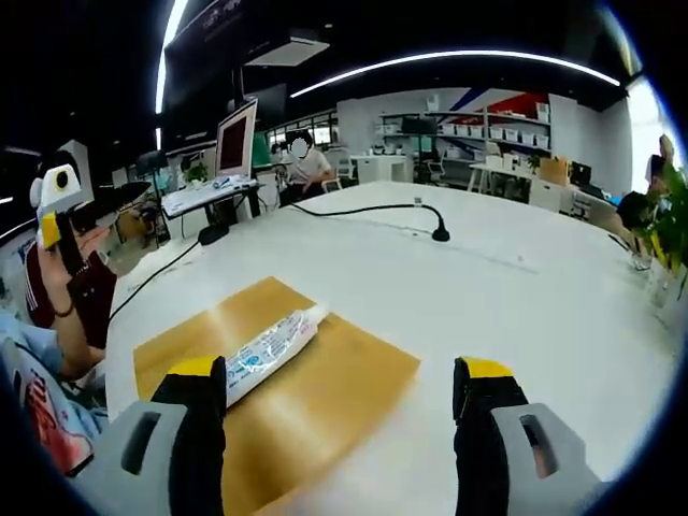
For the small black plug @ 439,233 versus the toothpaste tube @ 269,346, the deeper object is the small black plug.
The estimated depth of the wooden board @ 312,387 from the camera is 6 inches.
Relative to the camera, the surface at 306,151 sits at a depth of 88 inches.
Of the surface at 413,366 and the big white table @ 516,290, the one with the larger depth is the big white table @ 516,290.
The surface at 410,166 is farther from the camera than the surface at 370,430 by 142 inches.
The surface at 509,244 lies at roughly 15 inches from the camera.
